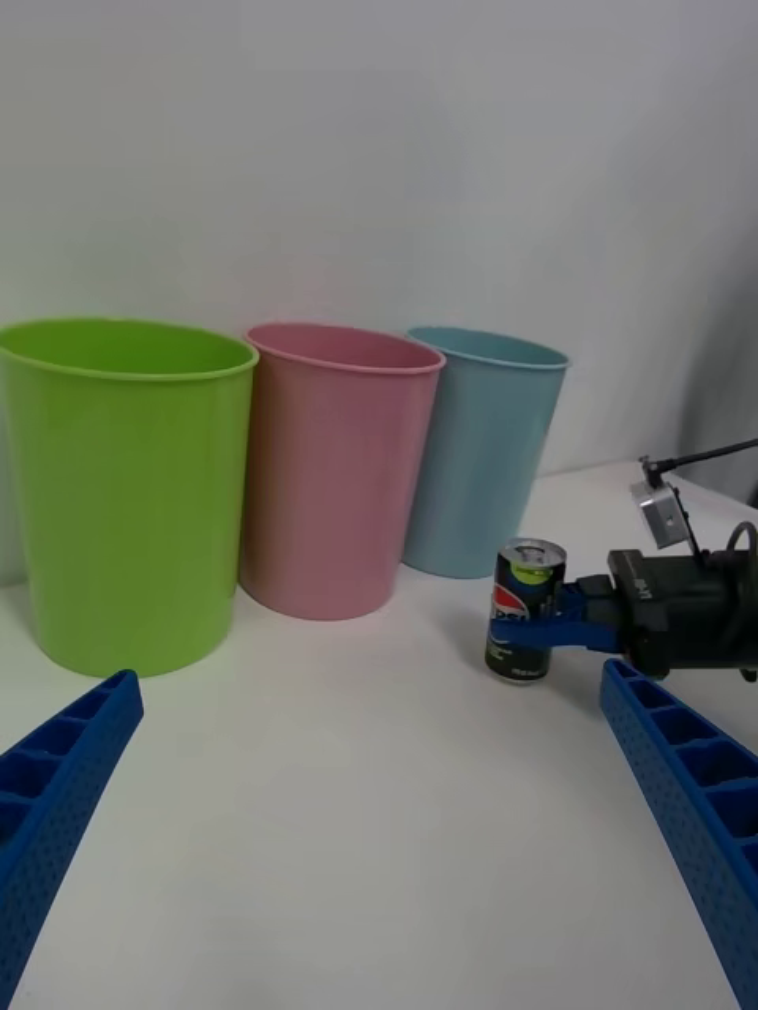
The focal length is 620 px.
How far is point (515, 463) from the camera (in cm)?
59.0
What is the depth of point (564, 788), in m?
0.389
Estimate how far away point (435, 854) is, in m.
0.332
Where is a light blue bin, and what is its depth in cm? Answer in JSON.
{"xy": [493, 412], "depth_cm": 55.9}
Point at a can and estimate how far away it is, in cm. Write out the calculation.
Location: (525, 579)
Edge pixels: (491, 605), (550, 615)
Apparent size = √((550 − 491)² + (615 − 605)²) = 60 px
Real size ≈ 4.4 cm
Distance from the camera = focal length × real size ÷ apparent size = 620 × 4.4 ÷ 60 = 45.5 cm
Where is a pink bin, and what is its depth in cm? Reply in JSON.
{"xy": [335, 439], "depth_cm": 45.3}
